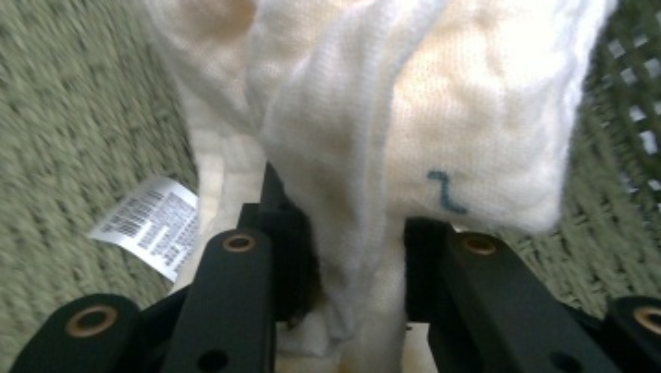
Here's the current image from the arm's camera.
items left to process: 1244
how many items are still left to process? 1244 items
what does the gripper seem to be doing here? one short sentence it seems to be gripping and handling a piece of cloth.
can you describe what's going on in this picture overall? a black two-fingered gripper is holding a bunched-up, cream-colored piece of cloth with a small dark teal mark on it. a white tag with printed codes sticks out to the left. behind it all is a greenish woven surface, a bit blurry.
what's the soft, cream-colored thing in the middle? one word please cloth
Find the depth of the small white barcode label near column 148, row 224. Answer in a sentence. The image puts the small white barcode label near column 148, row 224 at a depth of 0.139 m.
